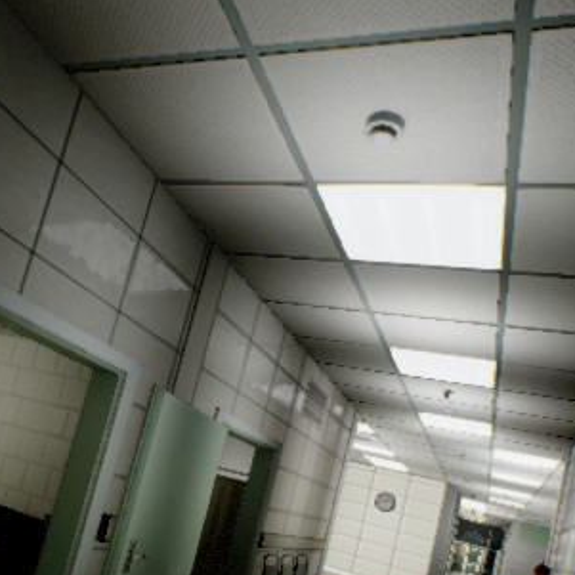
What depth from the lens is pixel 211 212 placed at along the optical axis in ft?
13.9

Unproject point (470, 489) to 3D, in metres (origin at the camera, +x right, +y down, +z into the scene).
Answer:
(5.13, 5.82, 17.53)

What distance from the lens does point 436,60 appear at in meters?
2.63

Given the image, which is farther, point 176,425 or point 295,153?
point 176,425

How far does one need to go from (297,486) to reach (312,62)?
5.83m

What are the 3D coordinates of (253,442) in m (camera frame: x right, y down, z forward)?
(-0.35, 1.55, 5.95)

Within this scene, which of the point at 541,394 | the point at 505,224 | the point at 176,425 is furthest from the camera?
the point at 541,394

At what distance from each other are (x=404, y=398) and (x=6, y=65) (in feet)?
21.7

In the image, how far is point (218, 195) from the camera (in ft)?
13.1

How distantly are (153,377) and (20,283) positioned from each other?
143 cm

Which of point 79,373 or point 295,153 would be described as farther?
point 79,373

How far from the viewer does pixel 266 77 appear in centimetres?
291

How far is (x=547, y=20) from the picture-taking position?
240 cm

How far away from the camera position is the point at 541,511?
18360 mm

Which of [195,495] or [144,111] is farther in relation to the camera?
[195,495]

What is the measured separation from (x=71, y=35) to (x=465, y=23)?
1.62 meters

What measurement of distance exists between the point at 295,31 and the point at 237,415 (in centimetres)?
364

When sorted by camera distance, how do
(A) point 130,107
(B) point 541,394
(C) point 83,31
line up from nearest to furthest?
(C) point 83,31 < (A) point 130,107 < (B) point 541,394

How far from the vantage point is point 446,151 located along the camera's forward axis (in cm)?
314

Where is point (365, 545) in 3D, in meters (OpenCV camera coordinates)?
(2.27, 7.49, 17.16)

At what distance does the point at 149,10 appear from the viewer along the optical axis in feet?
8.67

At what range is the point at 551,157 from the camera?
304 centimetres

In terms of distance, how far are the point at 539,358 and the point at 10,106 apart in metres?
4.58
